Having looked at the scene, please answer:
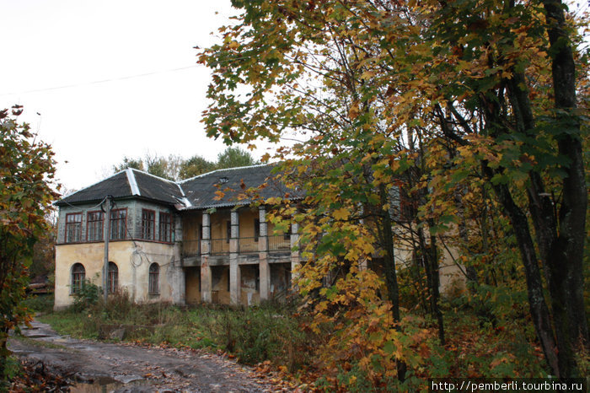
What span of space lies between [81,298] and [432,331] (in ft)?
58.4

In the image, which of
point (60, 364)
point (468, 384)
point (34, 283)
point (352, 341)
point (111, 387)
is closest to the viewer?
point (352, 341)

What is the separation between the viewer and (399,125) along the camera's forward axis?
160 inches

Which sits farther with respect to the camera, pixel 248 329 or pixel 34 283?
pixel 34 283

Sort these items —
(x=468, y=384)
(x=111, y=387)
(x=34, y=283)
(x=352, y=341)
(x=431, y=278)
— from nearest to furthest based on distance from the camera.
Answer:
(x=352, y=341), (x=468, y=384), (x=431, y=278), (x=111, y=387), (x=34, y=283)

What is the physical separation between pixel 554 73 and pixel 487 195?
2.15 m

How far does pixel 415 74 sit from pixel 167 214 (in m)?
20.9

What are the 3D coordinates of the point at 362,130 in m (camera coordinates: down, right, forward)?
(-0.63, 0.65, 3.92)

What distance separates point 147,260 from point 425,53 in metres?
19.7

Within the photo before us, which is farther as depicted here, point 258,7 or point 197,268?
point 197,268

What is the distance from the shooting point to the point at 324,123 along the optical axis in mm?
6066

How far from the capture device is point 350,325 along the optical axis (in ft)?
14.4

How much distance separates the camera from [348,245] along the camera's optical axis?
3684mm

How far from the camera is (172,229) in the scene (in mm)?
22953

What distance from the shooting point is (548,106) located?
16.0 ft

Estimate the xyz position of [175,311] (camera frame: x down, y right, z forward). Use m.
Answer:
(4.35, -4.51, 15.48)

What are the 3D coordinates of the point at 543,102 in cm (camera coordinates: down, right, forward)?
(-119, 314, 517)

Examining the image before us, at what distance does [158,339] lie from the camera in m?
12.3

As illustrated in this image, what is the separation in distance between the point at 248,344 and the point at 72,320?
11504mm

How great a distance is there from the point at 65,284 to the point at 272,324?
51.6ft

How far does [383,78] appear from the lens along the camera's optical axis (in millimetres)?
3951

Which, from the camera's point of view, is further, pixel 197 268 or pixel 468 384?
pixel 197 268

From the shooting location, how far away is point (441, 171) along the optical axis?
3.87 metres
